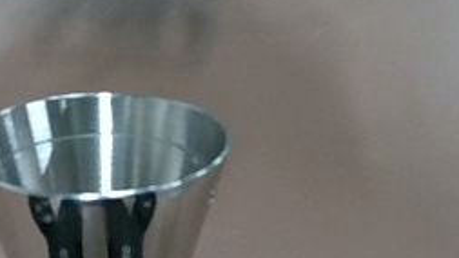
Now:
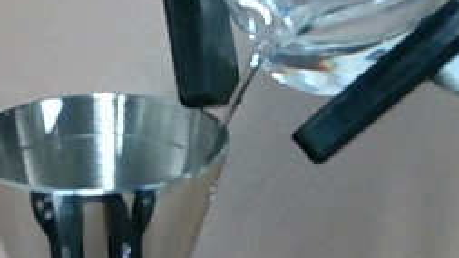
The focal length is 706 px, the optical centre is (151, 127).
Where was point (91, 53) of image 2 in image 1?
out of view
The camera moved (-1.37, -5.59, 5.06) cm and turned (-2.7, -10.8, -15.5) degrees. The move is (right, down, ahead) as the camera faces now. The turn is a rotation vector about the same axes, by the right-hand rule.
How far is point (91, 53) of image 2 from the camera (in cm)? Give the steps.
Same point in image 1: out of view, so can't triangulate
Depth: about 34.2 cm
